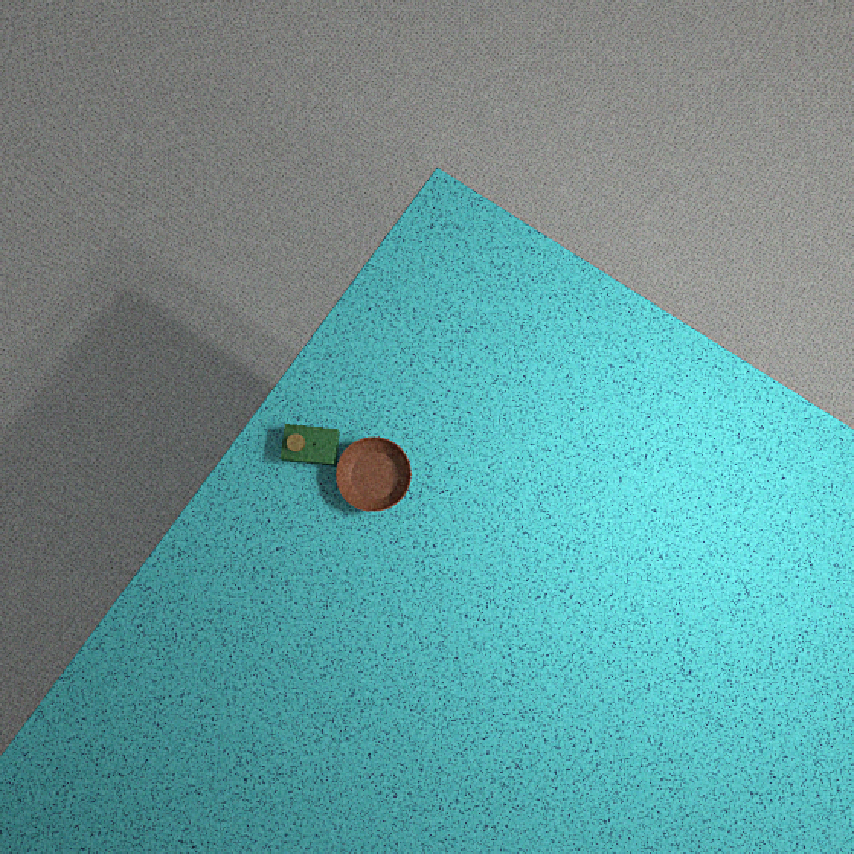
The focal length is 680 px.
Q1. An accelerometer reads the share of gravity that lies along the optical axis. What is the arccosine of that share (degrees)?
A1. ~10°

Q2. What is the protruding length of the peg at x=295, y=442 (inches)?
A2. ~0.3 inches

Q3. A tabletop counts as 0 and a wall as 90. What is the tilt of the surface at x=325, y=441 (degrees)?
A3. ~0°

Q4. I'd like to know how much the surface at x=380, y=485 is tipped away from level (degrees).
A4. ~0°

